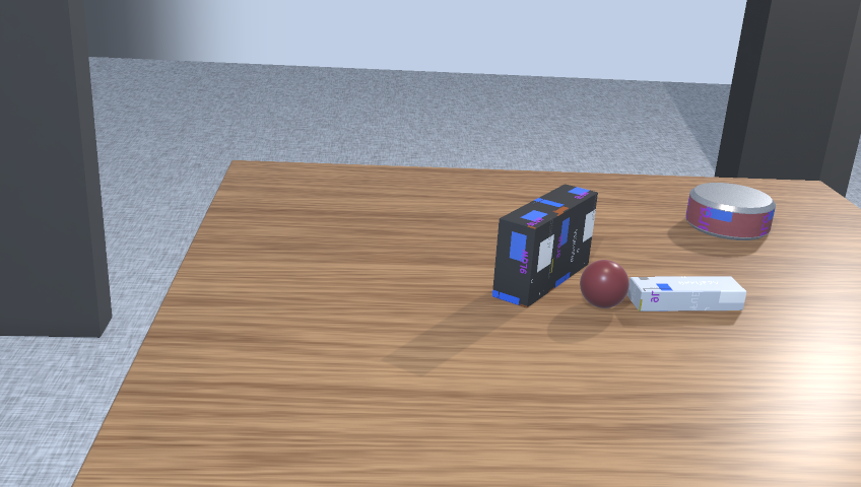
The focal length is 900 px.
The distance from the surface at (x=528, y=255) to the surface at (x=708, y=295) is 6.2 inches.
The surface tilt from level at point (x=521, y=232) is 90°.
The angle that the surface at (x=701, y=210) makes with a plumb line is 0°.
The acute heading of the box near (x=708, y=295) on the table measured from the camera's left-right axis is 7°.
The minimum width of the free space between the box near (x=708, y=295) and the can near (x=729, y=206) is 5.4 inches.
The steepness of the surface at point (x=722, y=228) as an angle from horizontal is 90°.
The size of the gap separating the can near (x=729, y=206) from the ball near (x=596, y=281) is 7.9 inches.
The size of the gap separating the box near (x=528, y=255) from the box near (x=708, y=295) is 2.1 inches.
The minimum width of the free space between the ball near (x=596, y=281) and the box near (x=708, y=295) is 0.3 inches.
